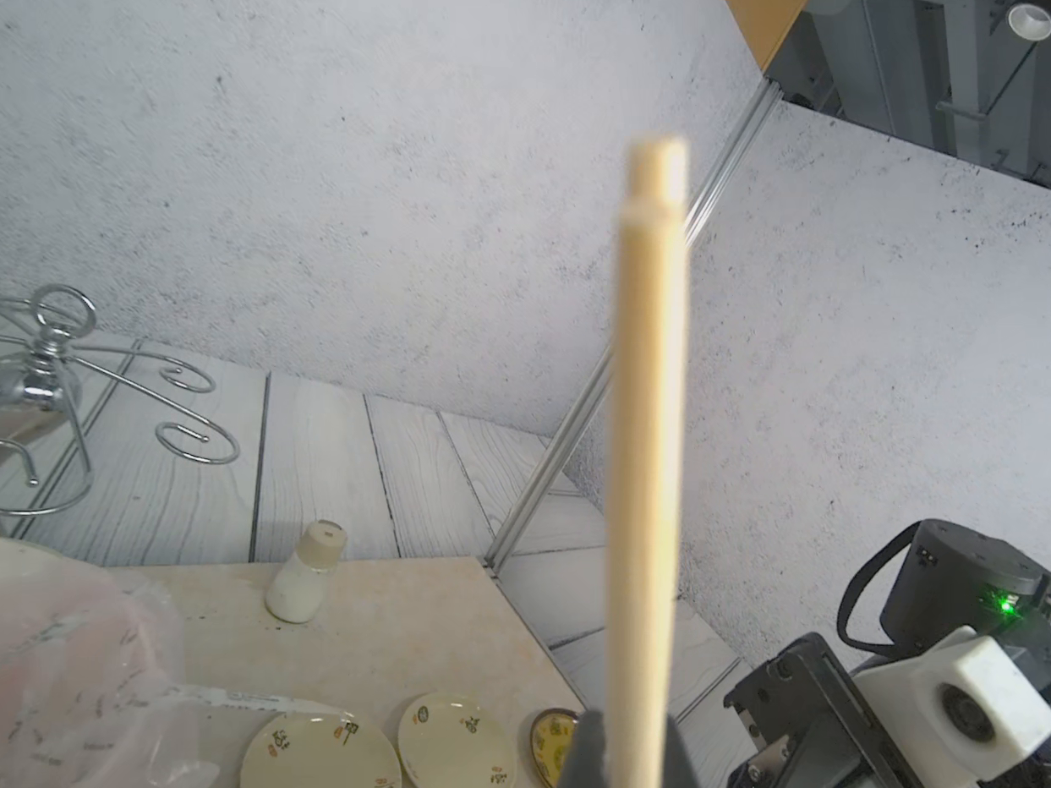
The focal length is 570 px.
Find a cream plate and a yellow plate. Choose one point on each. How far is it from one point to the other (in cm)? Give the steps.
Cream plate: at (322, 786), depth ≈ 54.9 cm
Yellow plate: at (553, 726), depth ≈ 78.8 cm
Difference across the image ≈ 21.2 cm
Depth difference = 78.8 − 54.9 = 23.9 cm
Total distance = √(difference across the image² + depth difference²) = √(21.2² + 23.9²) = 31.9 cm
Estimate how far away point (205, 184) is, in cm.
52.2
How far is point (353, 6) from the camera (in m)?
0.519
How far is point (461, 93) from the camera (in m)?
0.625
